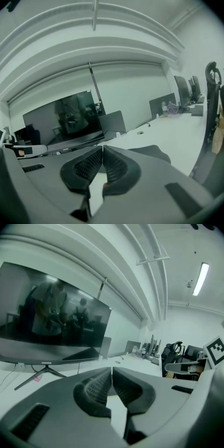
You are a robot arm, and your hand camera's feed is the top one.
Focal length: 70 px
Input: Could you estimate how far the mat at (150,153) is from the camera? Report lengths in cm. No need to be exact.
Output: approximately 33 cm
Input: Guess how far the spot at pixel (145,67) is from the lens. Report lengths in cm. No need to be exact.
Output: approximately 125 cm
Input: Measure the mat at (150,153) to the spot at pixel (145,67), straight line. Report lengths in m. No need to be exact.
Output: approximately 1.58 m
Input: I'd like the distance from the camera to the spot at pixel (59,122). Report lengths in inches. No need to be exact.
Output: approximately 15 in
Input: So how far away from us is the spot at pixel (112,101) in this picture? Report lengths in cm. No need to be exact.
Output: approximately 96 cm
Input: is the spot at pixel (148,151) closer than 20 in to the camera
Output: yes
